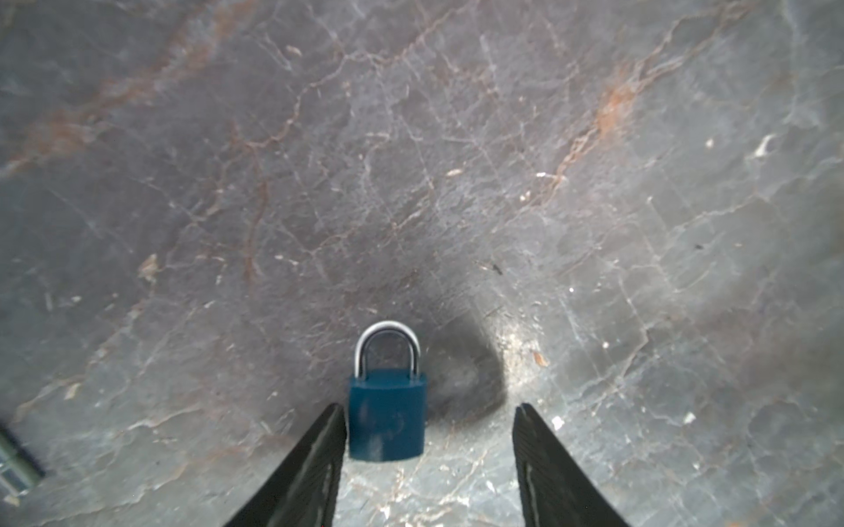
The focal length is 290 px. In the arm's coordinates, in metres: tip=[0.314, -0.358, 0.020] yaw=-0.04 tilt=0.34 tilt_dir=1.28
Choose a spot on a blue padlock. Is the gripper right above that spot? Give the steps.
Blue padlock: at (387, 416)
Spot straight below the gripper: (424, 422)
Gap right in the picture ≈ -0.012 m
Gap up in the picture ≈ 0.005 m
Picture right, in the arm's axes = (cos(yaw), sin(yaw)) = (cos(-0.04), sin(-0.04)) = (0.999, -0.040)
Picture up, in the arm's axes = (-sin(yaw), cos(yaw)) = (0.040, 0.999)
Move = gap right · picture right + gap up · picture up = -0.012 · (0.999, -0.040) + 0.005 · (0.040, 0.999) = (-0.012, 0.005) m
New position = tip + move = (0.314, -0.358) + (-0.012, 0.005) = (0.302, -0.353) m
Distance to move = √((-0.012)² + 0.005²) = 0.013 m
Lined up (within 0.02 m)? 0.013 < 0.02, so yes
